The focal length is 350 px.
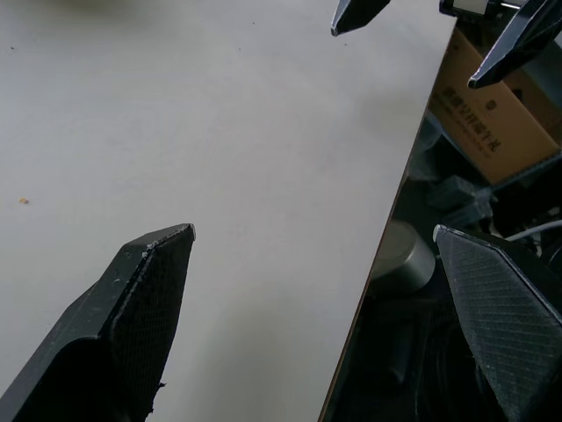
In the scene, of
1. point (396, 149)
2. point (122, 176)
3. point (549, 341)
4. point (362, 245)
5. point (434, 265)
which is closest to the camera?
point (549, 341)

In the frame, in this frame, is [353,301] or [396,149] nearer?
[353,301]

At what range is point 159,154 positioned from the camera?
151 mm

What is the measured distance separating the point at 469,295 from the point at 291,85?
169mm

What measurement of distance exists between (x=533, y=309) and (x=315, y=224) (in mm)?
115

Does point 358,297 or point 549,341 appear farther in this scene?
point 358,297

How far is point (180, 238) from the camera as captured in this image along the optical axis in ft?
0.287

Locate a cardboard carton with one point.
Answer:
(491, 124)

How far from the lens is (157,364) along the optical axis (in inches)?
2.95

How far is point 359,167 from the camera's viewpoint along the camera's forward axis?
0.201 metres

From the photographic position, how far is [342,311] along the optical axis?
15.1 cm

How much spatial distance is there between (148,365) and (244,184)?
0.103 meters

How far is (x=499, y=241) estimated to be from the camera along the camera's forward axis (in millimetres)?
78

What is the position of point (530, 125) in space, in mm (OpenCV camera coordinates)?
(731, -250, 1000)

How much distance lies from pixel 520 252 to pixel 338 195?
12.0cm

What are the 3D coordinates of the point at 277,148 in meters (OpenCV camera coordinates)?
(-0.002, -0.033, 0.185)

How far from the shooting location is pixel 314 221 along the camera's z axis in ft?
0.567

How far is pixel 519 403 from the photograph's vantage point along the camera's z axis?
0.064 metres
